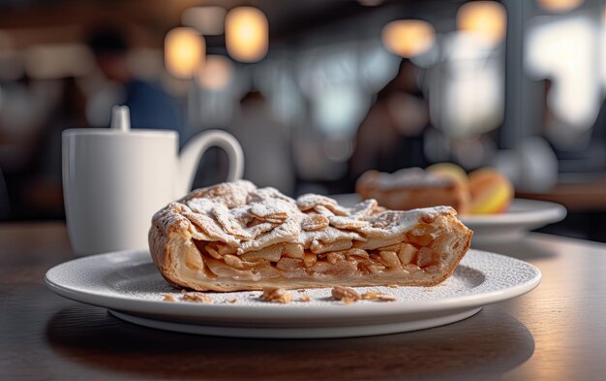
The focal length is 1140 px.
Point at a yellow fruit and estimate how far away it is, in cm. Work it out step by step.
Location: (490, 191)
Edge pixels: (481, 168), (497, 212)
Apparent size = √((497 - 481)² + (212 - 168)²) = 47 px
Physical size ≈ 3.8 cm
Depth = focal length × physical size / apparent size = 1140 × 3.8 / 47 = 92.2 cm
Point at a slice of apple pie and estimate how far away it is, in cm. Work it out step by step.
Location: (300, 241)
Edge pixels: (149, 236), (469, 247)
Apparent size = √((469 - 149)² + (247 - 236)²) = 320 px
Physical size ≈ 15.4 cm
Depth = focal length × physical size / apparent size = 1140 × 15.4 / 320 = 54.9 cm
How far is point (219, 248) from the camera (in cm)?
54.0
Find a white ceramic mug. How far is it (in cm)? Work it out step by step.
Location: (129, 179)
Edge pixels: (65, 210), (229, 135)
Apparent size = √((229 - 65)² + (210 - 135)²) = 180 px
Physical size ≈ 11.1 cm
Depth = focal length × physical size / apparent size = 1140 × 11.1 / 180 = 70.3 cm
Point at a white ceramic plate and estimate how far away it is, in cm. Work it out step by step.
Location: (286, 320)
Edge pixels: (45, 281), (530, 289)
Apparent size = √((530 - 45)² + (289 - 281)²) = 485 px
Physical size ≈ 20.3 cm
Depth = focal length × physical size / apparent size = 1140 × 20.3 / 485 = 47.7 cm
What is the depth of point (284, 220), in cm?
54.8
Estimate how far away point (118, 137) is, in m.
0.696
